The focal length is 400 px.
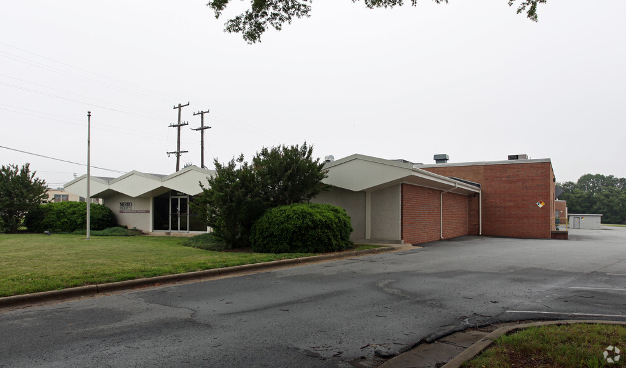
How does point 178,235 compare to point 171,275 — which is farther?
point 178,235

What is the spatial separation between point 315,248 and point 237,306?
6.74 m

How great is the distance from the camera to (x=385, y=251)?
14.5 m

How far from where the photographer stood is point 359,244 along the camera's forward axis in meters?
15.7

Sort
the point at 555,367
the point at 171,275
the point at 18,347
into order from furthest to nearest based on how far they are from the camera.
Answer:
the point at 171,275 > the point at 18,347 > the point at 555,367

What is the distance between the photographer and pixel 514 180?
80.8 feet

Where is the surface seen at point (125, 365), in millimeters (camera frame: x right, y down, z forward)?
(-1804, 1746, 3857)

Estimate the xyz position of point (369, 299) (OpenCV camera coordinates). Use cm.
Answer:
(94, 191, 663)

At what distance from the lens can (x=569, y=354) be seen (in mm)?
3668

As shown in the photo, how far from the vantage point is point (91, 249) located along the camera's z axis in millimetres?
13281

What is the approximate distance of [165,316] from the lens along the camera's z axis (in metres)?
5.65

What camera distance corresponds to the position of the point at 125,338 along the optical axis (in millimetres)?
4664

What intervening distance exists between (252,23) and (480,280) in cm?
710

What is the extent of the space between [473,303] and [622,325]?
1.97 meters

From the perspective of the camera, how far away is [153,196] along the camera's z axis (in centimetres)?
2439

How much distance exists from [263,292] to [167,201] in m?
18.7

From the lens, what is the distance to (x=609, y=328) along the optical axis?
443 cm

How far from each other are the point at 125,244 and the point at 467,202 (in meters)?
19.9

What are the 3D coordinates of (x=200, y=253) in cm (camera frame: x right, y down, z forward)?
(-355, 219, 1266)

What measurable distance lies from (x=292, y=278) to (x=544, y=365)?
5770mm

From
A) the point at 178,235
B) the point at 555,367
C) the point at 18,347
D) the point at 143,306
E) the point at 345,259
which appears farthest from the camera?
the point at 178,235

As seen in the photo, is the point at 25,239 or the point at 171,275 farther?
the point at 25,239

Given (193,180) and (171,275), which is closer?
(171,275)
